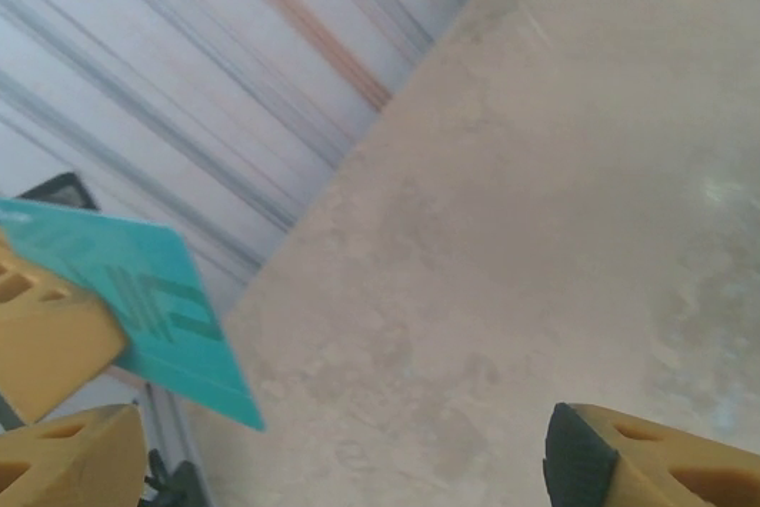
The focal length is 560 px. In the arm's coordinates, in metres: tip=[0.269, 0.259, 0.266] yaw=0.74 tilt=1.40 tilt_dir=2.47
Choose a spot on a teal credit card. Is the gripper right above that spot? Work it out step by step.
Teal credit card: at (140, 310)
Spot straight below the gripper: below the picture
Offset right in the picture ≈ -0.044 m
Offset up in the picture ≈ 0.038 m
Picture right, in the arm's axes = (cos(yaw), sin(yaw)) = (cos(0.74), sin(0.74)) = (0.738, 0.674)
Picture up, in the arm's axes = (-sin(yaw), cos(yaw)) = (-0.674, 0.738)
Move = offset right * picture right + offset up * picture up = -0.044 * (0.738, 0.674) + 0.038 * (-0.674, 0.738) = (-0.058, -0.002) m
Goal = tip + move = (0.269, 0.259) + (-0.058, -0.002) = (0.211, 0.257) m
Distance to move = sqrt((-0.058)^2 + (-0.002)^2) = 0.058 m
Lined up (within 0.02 m)? 0.058 >= 0.02, so no
